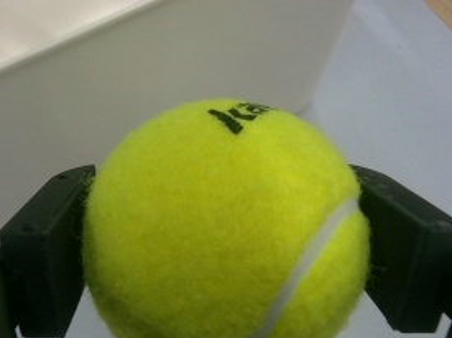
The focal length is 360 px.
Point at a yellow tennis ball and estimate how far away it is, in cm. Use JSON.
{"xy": [227, 233], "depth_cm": 6.8}
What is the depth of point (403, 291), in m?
0.076
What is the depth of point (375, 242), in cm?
8.6
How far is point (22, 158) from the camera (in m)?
0.149
